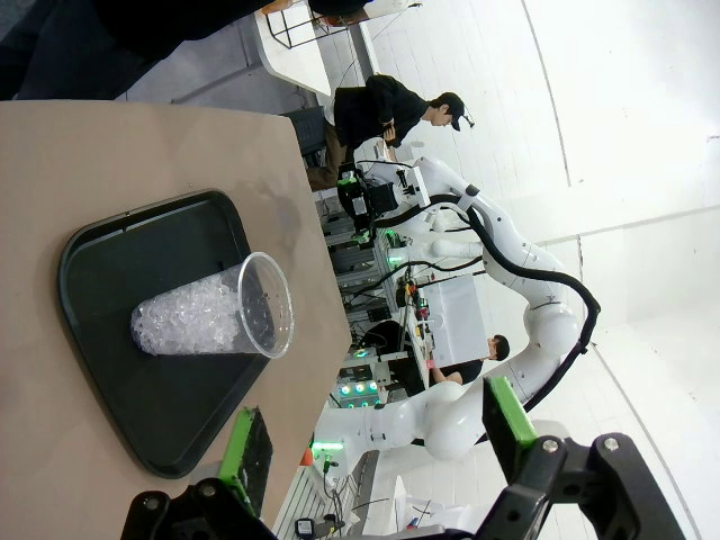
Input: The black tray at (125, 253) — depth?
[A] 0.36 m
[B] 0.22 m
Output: A
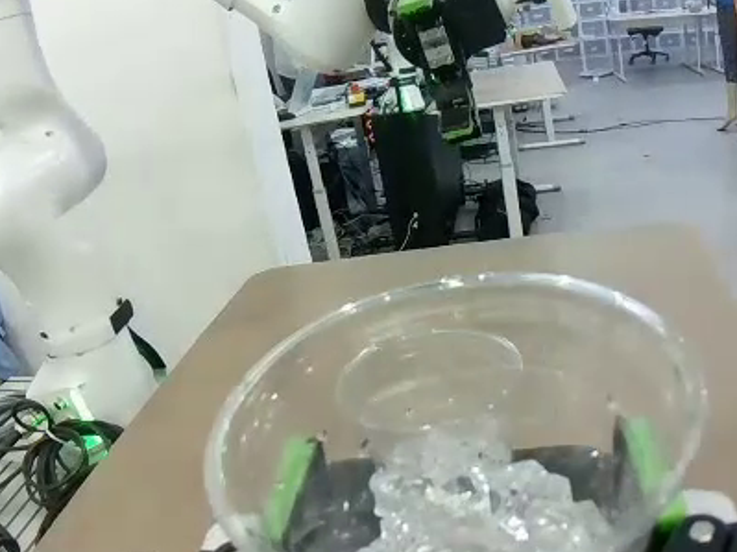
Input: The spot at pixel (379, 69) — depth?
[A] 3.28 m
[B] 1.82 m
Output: A
